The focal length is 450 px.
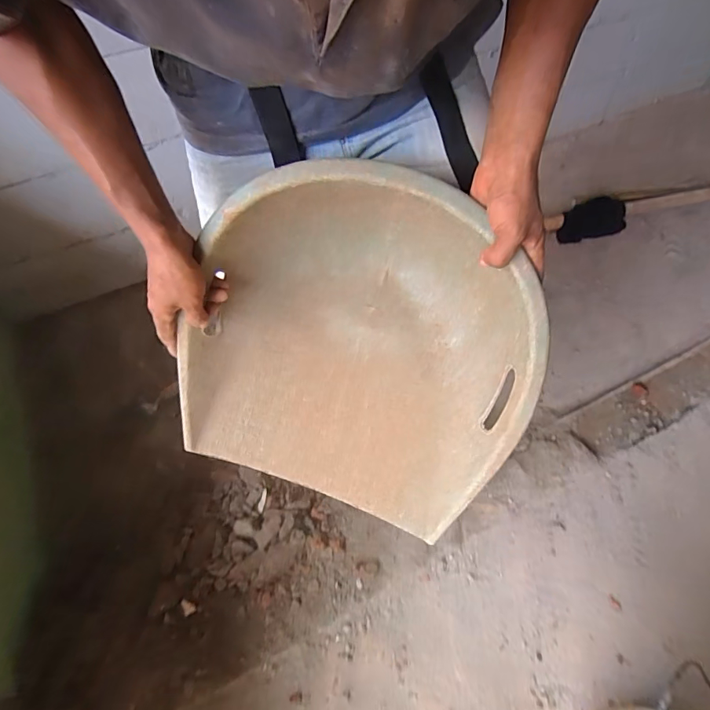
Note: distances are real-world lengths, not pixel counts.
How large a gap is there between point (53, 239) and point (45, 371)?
33.8 cm

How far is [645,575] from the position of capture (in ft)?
2.877

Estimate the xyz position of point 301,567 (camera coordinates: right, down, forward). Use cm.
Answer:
(-10.7, 42.2, 88.5)

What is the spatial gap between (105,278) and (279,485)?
2.589ft

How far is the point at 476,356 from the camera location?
567mm

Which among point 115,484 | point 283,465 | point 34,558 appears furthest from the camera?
point 115,484

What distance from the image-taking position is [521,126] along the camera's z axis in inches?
15.57

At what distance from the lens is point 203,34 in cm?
27.1

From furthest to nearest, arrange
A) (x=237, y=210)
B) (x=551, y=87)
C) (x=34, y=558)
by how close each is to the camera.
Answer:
(x=34, y=558) > (x=237, y=210) > (x=551, y=87)

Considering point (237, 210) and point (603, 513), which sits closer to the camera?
point (237, 210)

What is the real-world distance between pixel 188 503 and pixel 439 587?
561mm

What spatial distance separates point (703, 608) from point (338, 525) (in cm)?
71.0

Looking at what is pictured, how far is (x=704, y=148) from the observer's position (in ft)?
5.138

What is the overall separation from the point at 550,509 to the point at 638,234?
3.190 ft

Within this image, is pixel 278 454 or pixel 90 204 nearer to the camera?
pixel 278 454

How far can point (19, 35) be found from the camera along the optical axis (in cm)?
33.9

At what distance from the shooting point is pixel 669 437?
1018 mm

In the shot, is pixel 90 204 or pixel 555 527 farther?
pixel 90 204

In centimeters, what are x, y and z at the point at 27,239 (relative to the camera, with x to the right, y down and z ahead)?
(-80.8, -28.4, 110.2)

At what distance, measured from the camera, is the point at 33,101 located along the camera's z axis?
0.376 metres

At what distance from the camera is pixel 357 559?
0.889 metres

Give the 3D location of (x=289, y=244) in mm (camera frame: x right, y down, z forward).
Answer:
(-85, -144, 580)

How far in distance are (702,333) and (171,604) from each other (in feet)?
4.606
